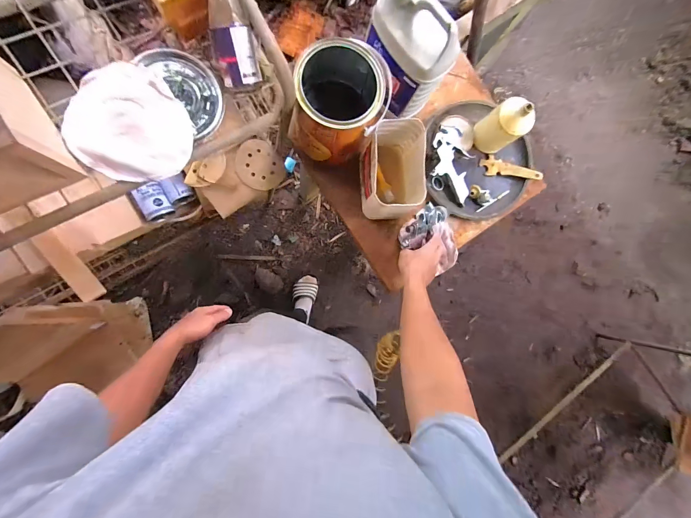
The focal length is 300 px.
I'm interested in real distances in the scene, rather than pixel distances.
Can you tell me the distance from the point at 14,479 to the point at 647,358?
2.304m

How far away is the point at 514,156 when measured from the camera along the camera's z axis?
31.03 inches

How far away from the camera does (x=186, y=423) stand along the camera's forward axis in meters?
0.269

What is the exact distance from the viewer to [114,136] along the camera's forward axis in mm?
481

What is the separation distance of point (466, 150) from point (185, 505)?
2.652 feet

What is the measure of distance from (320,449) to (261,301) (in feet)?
3.875

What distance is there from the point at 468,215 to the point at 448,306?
885 millimetres

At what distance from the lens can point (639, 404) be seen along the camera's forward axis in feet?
5.514

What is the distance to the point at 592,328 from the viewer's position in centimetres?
168.9

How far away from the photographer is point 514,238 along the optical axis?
1638mm

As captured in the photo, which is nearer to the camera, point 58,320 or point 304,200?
point 58,320

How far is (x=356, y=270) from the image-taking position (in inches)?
60.86

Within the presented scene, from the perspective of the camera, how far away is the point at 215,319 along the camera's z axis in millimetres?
612

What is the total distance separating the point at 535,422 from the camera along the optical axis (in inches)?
59.52

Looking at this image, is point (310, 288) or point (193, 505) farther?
point (310, 288)

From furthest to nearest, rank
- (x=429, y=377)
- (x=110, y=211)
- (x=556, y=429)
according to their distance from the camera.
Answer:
(x=556, y=429), (x=110, y=211), (x=429, y=377)

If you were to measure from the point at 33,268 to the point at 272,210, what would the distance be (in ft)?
3.079

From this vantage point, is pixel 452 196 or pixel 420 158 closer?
pixel 420 158

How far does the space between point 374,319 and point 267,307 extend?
1.732ft

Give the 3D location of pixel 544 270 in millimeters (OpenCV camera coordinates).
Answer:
(1041, 60, 1575)

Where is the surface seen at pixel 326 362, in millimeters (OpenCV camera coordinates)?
(-32, 173, 504)

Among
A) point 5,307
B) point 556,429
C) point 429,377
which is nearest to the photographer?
point 429,377

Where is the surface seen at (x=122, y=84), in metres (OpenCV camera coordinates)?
(-0.355, -0.278, 0.480)
